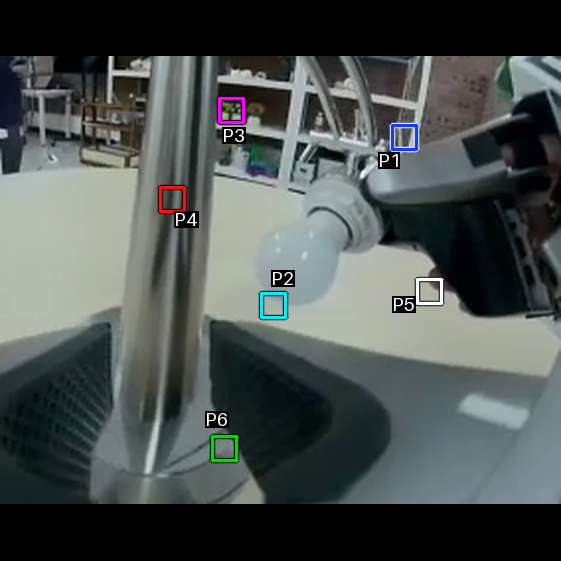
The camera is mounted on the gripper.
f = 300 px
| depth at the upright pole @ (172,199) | 91 mm. |
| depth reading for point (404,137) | 2863 mm. |
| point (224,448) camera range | 174 mm. |
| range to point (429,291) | 418 mm. |
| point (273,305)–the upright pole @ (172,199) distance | 243 mm. |
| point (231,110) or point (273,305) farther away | Point (231,110). |
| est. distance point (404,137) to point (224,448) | 3310 mm. |
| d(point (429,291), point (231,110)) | 2835 mm. |
